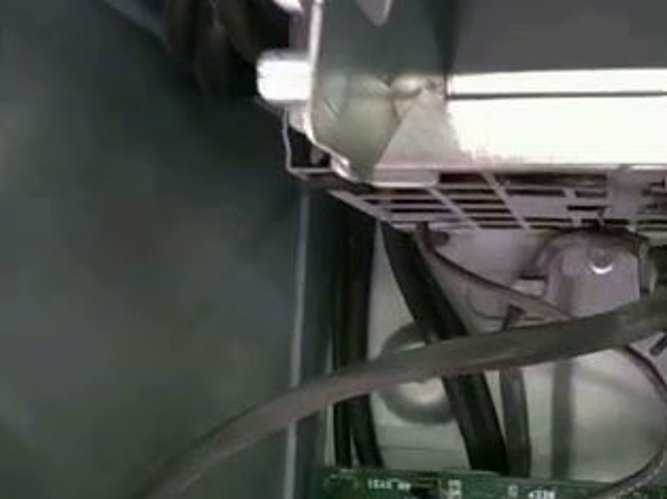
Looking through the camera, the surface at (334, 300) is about 8.7 inches away.
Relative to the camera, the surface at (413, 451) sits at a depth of 8.6 inches.
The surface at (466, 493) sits 8.1 inches from the camera.
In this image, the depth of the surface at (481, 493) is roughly 8.1 inches.
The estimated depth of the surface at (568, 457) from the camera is 8.2 inches.
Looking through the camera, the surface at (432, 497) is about 8.2 inches away.
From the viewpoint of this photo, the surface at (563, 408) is 8.2 inches away.
